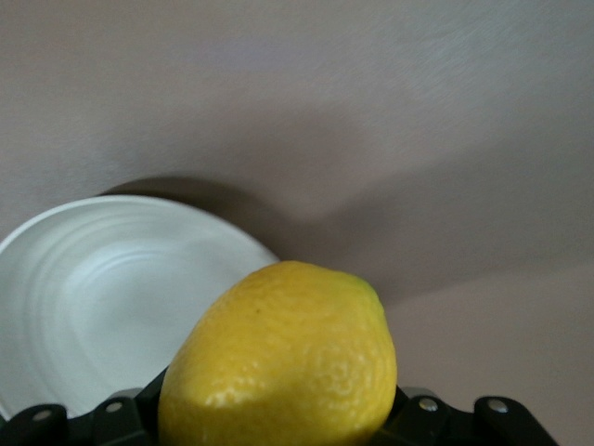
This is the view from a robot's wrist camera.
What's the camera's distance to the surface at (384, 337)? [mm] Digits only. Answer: 106
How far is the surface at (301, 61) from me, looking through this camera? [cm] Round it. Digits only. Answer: 17
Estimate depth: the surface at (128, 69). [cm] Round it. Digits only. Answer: 17
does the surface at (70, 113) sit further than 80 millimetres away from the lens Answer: Yep.
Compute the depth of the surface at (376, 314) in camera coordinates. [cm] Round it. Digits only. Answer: 11
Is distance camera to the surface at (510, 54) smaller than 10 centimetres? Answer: Nope.
